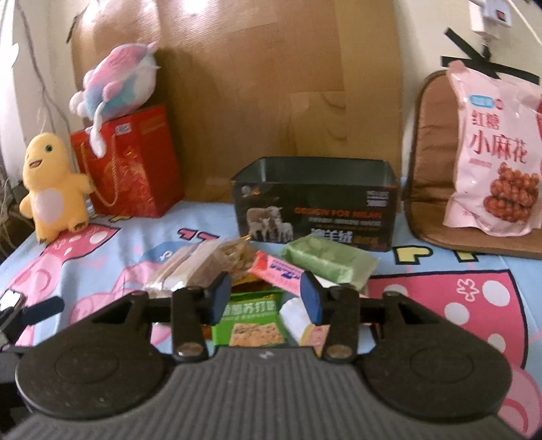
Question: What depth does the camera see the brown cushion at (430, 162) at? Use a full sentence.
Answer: The picture puts the brown cushion at (430, 162) at a depth of 33.0cm.

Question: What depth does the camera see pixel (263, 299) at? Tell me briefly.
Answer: The picture puts pixel (263, 299) at a depth of 20.8cm.

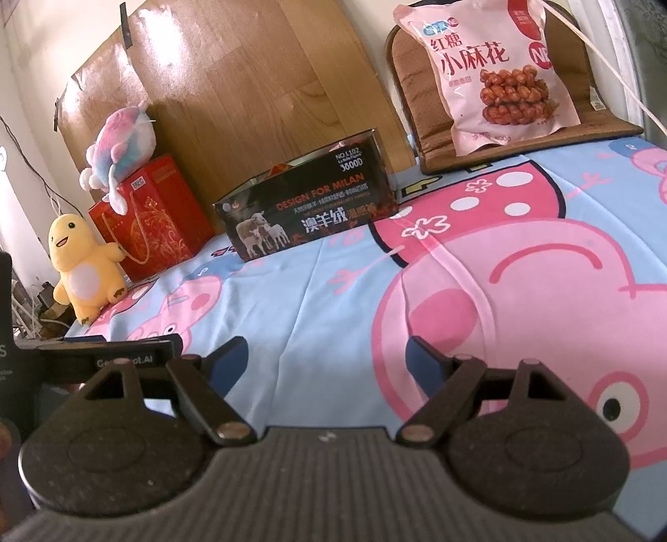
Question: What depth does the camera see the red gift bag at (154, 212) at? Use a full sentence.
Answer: The picture puts the red gift bag at (154, 212) at a depth of 49.2cm.

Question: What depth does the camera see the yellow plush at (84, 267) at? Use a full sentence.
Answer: The picture puts the yellow plush at (84, 267) at a depth of 46.1cm.

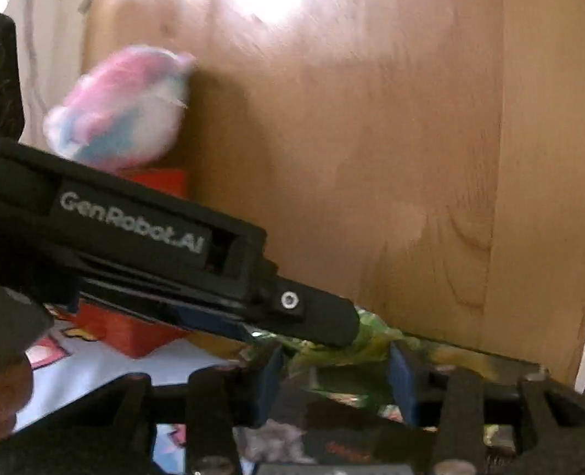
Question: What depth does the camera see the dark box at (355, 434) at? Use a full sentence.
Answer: The picture puts the dark box at (355, 434) at a depth of 21.0cm.

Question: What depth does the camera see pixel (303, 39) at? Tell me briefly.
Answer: The picture puts pixel (303, 39) at a depth of 35.1cm.

